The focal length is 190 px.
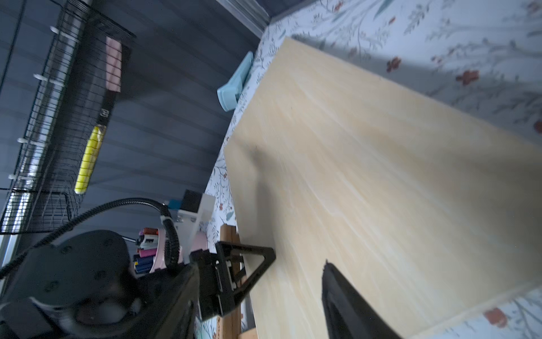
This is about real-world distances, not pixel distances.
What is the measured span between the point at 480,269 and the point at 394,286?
49 mm

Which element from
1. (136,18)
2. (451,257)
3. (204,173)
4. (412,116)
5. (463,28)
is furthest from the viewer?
(204,173)

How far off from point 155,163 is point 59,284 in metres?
0.438

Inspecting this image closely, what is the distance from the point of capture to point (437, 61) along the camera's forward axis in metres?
0.198

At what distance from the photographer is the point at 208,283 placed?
0.199 metres

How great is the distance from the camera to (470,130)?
13.3 centimetres

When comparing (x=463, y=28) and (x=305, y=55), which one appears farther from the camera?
(x=305, y=55)

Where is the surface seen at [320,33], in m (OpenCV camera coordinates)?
(0.108, -0.231, 0.354)

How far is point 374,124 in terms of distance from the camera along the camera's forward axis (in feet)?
0.628

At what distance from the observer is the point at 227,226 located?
35.5cm

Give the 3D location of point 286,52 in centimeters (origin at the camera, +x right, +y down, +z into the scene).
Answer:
(5.0, -22.9, 40.8)

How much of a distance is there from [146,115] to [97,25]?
0.186 meters

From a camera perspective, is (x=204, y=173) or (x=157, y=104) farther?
(x=204, y=173)

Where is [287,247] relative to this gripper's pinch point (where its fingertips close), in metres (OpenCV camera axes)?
(0.030, 0.042, 0.139)

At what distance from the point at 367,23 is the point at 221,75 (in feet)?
1.299

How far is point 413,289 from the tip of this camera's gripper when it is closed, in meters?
0.113

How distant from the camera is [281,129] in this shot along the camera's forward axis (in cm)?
32.5

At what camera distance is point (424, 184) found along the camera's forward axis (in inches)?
5.66

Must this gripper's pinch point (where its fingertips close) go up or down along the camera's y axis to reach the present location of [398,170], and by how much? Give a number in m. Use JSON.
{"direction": "up", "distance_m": 0.047}

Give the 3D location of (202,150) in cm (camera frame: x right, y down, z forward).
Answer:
(-18.6, -4.6, 58.9)

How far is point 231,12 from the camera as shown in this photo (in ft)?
1.724

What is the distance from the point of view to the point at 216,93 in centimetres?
56.4

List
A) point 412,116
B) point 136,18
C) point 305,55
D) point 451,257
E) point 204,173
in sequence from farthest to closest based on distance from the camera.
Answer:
point 204,173, point 136,18, point 305,55, point 412,116, point 451,257

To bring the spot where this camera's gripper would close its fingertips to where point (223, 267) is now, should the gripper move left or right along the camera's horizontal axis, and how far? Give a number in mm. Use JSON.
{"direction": "left", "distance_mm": 43}

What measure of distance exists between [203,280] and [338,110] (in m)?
0.238

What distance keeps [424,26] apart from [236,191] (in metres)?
0.355
